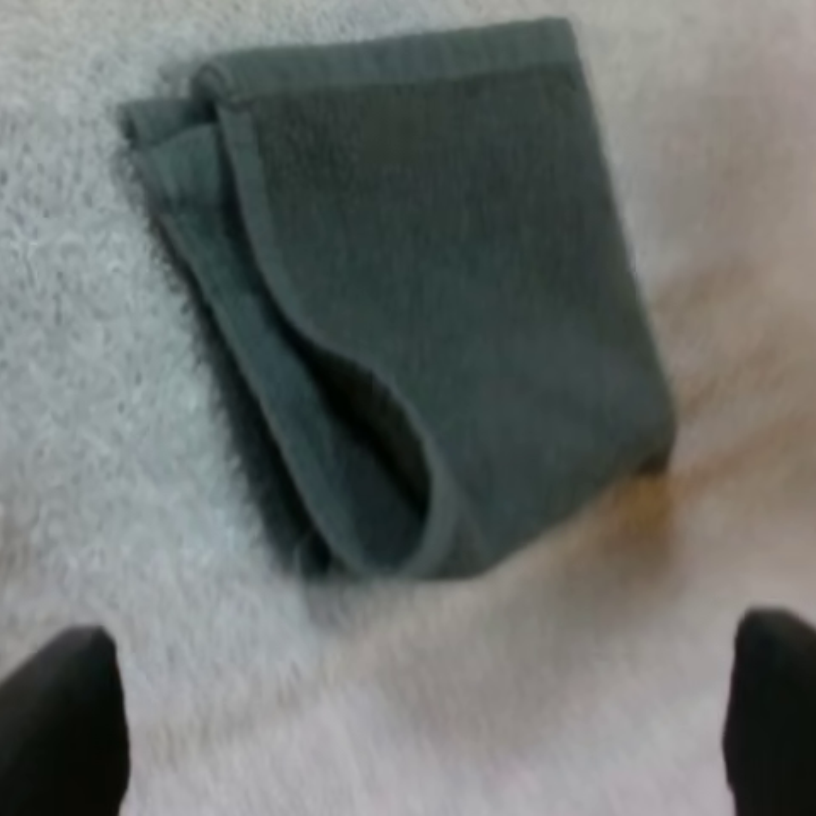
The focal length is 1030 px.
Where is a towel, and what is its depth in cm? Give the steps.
Position in the image: (388, 211)
Edge pixels: (340, 44), (479, 570)
Span in the image = √((479 − 340)² + (570 − 44)²) = 544 px
Real span ≈ 14.8 cm
Distance = focal length × real span / span in the image = 1030 × 14.8 / 544 = 28.0 cm
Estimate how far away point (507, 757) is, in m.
0.305
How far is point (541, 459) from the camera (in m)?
0.301
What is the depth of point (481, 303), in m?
0.297
